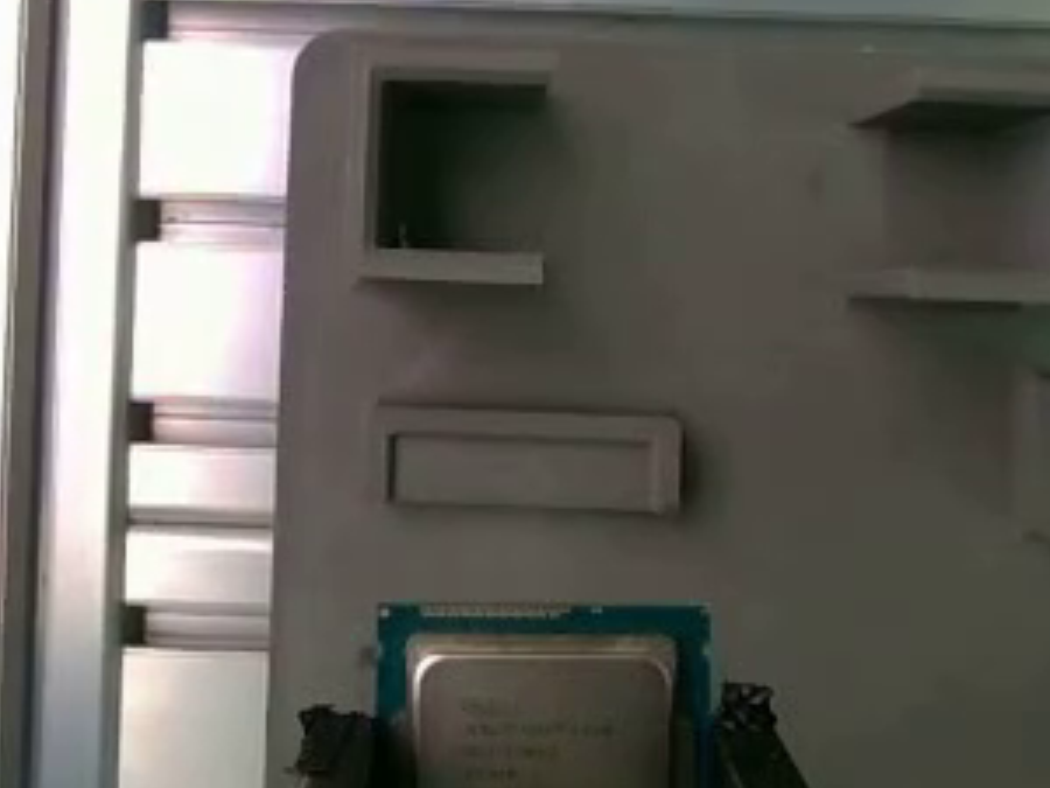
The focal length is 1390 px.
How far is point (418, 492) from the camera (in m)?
0.26
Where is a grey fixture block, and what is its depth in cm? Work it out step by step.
Position in the image: (498, 460)
Edge pixels: (378, 454), (679, 465)
Apparent span = √((679 - 378)² + (465 - 454)²) = 301 px
Real span ≈ 5.5 cm
Depth = focal length × real span / apparent span = 1390 × 5.5 / 301 = 25.4 cm
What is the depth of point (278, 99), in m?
0.28
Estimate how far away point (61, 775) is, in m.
0.27
